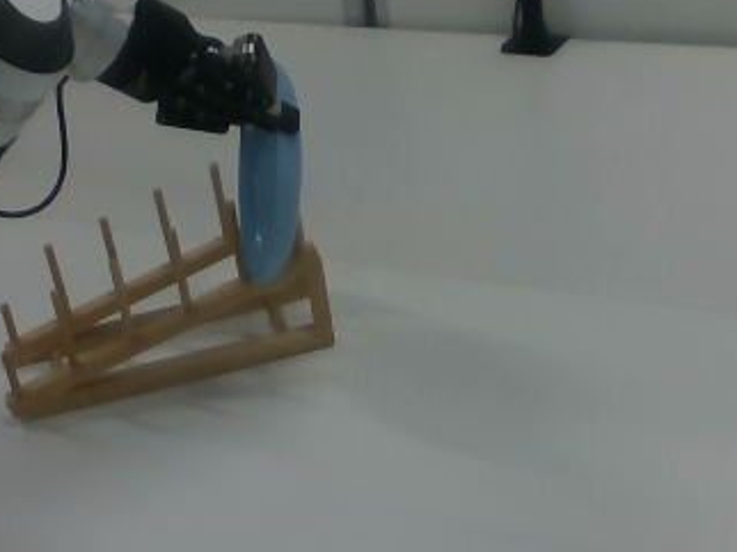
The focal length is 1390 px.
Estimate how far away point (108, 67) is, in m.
1.026
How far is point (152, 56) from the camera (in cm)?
101.6
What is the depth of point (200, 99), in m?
1.086
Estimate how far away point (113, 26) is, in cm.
98.6
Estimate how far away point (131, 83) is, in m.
1.028
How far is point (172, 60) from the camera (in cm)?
102.5
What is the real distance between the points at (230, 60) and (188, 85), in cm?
4.4
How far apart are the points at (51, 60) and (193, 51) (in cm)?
16.6
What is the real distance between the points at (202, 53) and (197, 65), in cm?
1.2
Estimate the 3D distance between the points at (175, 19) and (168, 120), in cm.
11.2
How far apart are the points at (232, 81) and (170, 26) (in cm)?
7.1
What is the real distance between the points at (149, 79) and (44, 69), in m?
0.148
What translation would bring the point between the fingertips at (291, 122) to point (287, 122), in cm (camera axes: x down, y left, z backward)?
0.3, 0.3, 1.7
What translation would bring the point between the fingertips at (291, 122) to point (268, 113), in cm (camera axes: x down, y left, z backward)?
-0.3, 1.7, 2.9
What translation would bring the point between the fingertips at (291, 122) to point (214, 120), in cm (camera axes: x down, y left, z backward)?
0.1, 6.2, 1.9
